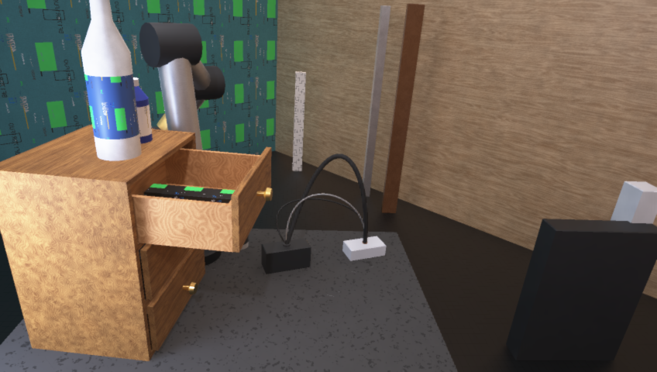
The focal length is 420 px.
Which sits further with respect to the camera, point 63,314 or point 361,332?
point 361,332

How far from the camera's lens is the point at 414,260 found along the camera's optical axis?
2.79 metres

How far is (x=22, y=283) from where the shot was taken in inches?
30.77

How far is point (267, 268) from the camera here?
3.662 feet

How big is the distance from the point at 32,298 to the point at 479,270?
249.9 cm

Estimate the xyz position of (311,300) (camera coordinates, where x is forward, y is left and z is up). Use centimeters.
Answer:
(103.7, 4.1, -28.0)

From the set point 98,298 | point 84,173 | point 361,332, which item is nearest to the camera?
point 84,173

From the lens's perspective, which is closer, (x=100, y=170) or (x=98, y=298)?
(x=100, y=170)

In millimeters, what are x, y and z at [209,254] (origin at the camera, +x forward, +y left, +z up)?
(1135, 319, -184)

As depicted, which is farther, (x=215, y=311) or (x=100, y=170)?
(x=215, y=311)

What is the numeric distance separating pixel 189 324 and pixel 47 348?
268mm

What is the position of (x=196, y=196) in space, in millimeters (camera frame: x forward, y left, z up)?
(848, 264, -21)

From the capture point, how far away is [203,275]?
3.526 ft

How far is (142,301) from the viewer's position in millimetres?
778

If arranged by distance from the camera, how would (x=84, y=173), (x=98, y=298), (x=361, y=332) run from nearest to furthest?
(x=84, y=173) → (x=98, y=298) → (x=361, y=332)

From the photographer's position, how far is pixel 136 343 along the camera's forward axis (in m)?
0.82

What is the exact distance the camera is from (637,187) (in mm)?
1837

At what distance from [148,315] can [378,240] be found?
2.196 ft

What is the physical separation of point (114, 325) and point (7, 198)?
0.29 meters

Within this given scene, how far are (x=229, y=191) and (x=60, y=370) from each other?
457 millimetres

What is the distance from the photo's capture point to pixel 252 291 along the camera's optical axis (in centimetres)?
105.5

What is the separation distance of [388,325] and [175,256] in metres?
0.50

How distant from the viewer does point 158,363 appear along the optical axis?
2.714ft
